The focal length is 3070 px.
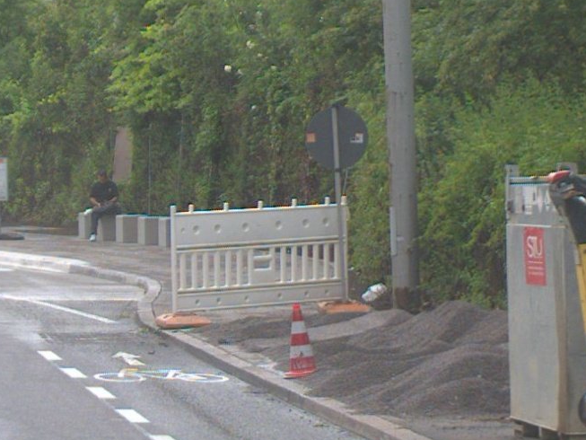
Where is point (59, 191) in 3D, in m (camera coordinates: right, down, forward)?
(-5.69, -0.69, 74.86)

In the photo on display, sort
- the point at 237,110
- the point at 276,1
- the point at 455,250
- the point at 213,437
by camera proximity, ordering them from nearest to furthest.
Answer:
the point at 213,437
the point at 455,250
the point at 276,1
the point at 237,110

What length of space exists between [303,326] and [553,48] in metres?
4.60

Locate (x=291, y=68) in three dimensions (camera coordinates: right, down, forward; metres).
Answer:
(-0.03, -2.57, 52.67)

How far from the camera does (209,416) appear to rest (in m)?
19.6

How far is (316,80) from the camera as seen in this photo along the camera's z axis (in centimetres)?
5146

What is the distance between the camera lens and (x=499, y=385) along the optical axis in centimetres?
1855

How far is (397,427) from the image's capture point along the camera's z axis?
17950 mm

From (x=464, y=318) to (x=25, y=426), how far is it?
19.4ft

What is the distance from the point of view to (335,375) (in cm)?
2160

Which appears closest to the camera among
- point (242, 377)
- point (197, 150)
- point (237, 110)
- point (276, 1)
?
point (242, 377)

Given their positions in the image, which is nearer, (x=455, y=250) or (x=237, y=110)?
(x=455, y=250)

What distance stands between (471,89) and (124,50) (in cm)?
3696

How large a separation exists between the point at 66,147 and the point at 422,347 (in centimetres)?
5235

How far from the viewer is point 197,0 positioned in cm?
5708

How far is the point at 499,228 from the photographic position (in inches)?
1030

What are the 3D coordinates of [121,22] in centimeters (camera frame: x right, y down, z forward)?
(-381, -437, 6838)

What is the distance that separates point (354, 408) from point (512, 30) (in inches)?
420

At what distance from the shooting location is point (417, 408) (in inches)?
743

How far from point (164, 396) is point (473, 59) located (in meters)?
9.69

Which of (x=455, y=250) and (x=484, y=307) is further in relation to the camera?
(x=455, y=250)

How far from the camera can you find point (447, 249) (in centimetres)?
2826
